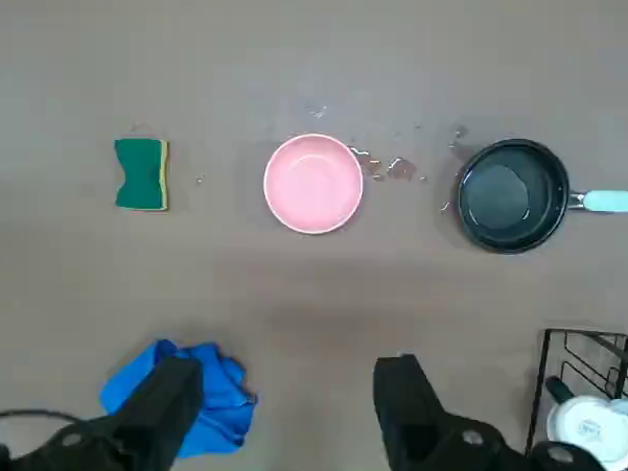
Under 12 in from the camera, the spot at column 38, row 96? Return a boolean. False
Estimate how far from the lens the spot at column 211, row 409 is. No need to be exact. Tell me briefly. Looks like 25 in.
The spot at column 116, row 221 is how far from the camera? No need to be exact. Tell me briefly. Depth: 24 in.
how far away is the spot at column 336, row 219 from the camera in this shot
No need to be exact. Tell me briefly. Estimated at 23 in.
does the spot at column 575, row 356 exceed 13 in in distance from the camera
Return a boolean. True
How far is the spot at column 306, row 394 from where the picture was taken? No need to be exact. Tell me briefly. I'd estimate 26 in.
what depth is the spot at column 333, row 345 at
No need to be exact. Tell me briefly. 25 in.
